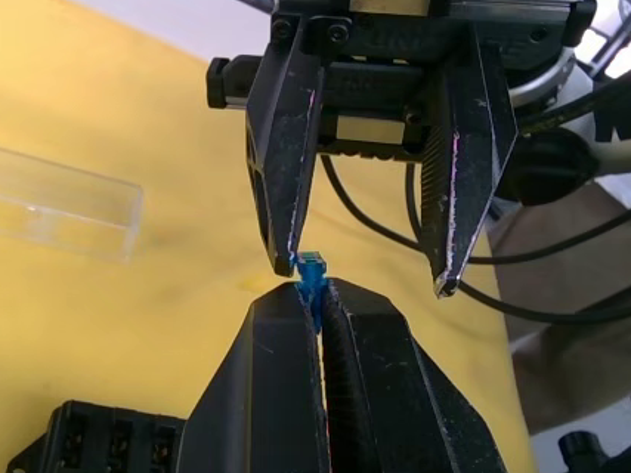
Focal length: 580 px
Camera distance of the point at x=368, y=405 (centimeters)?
It's roughly 6.6 cm from the lens.
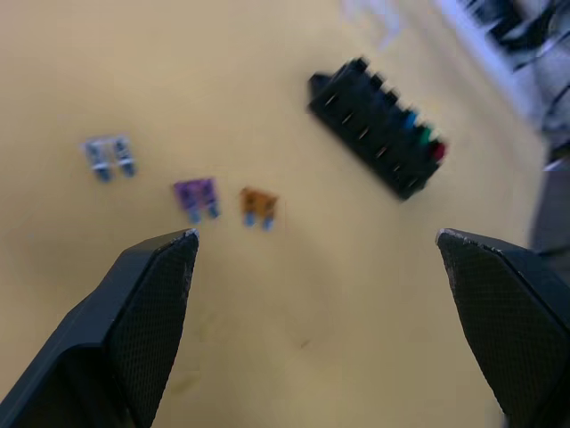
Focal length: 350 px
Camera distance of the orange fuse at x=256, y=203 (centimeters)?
It's roughly 18.0 cm from the lens.
